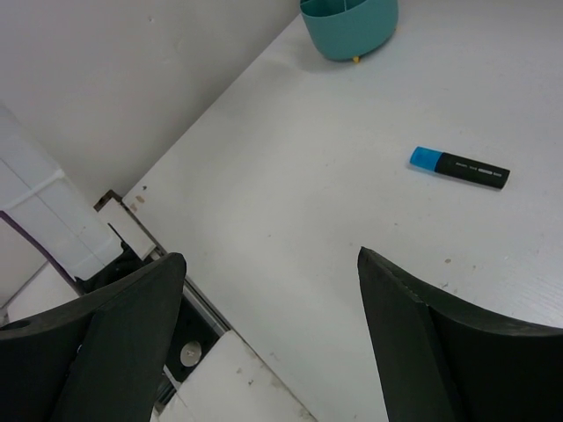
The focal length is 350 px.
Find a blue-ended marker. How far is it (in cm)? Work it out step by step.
Location: (438, 162)
Edges: (412, 154), (505, 180)
Apparent size = sqrt((505 - 412)**2 + (180 - 154)**2) = 97 px
Real size ~ 10.3 cm
Distance = focal length * real size / apparent size = 350 * 10.3 / 97 = 37.2 cm
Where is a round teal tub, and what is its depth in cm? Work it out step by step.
Location: (347, 28)
Edges: (309, 30), (394, 30)
Apparent size = 394 - 309 = 85 px
Real size ~ 13.4 cm
Distance = focal length * real size / apparent size = 350 * 13.4 / 85 = 55.2 cm
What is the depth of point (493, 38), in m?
0.482
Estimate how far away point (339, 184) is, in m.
0.465
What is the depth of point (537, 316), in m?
0.303
